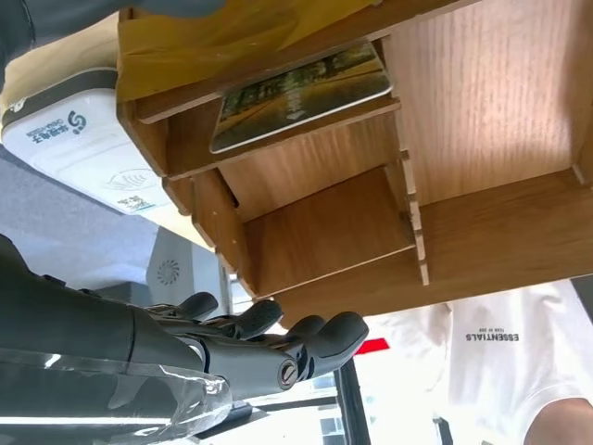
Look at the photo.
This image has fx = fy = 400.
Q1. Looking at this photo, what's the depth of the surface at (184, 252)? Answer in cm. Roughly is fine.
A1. Its depth is about 131 cm.

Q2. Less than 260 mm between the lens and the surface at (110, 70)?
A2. Yes

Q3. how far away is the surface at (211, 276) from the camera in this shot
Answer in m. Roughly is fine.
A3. I'd estimate 1.37 m.

